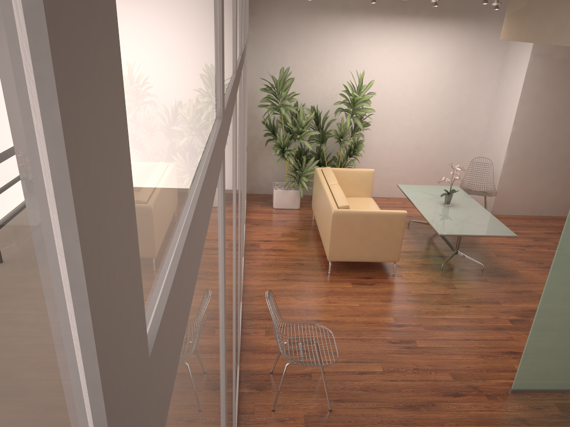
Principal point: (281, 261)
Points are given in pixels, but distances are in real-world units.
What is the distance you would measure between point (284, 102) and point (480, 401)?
4.72m

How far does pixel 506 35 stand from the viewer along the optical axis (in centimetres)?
425

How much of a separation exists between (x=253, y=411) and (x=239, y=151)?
6.40ft

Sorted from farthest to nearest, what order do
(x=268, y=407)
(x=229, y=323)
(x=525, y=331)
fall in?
(x=525, y=331), (x=268, y=407), (x=229, y=323)

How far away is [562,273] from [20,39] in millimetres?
4054

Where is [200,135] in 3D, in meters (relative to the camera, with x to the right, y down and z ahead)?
(-0.12, -0.19, 0.74)

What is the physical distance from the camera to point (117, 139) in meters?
0.26

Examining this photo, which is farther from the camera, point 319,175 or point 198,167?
point 319,175

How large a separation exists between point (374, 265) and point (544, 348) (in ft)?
8.11

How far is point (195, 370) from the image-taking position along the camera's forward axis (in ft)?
2.41

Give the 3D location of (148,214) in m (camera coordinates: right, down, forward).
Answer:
(-0.10, -0.04, 0.38)

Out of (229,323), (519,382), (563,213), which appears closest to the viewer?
(229,323)

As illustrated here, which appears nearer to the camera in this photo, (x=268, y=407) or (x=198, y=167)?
(x=198, y=167)

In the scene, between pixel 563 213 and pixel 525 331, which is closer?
pixel 525 331

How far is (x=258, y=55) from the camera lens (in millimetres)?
7371

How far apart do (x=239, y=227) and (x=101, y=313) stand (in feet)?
10.8

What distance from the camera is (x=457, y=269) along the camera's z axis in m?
6.11

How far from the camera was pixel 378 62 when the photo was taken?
7502mm

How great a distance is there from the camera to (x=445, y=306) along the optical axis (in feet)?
17.3

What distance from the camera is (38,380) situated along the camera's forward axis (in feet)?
0.60

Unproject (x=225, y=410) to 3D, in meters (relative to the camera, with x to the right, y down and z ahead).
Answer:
(-0.18, 0.48, 1.59)

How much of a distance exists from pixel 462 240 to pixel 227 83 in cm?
605

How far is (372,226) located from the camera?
5.60 metres
